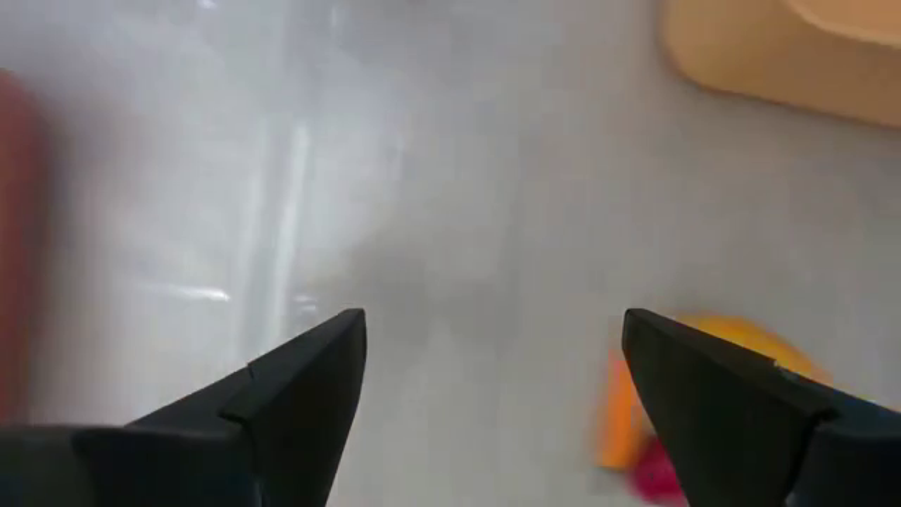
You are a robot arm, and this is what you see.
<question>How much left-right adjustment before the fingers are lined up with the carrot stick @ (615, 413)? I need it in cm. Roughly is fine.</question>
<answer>right 7</answer>
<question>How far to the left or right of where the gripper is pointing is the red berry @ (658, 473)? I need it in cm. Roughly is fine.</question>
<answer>right 8</answer>
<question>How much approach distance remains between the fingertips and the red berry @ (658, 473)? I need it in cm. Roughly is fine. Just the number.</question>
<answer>6</answer>
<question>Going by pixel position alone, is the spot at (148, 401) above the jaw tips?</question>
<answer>no</answer>
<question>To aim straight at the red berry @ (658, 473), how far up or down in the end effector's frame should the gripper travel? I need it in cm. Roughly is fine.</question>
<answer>down 11</answer>
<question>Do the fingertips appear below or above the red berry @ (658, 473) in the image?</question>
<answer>above</answer>
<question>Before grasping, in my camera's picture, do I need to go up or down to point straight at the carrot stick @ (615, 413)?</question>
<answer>down</answer>
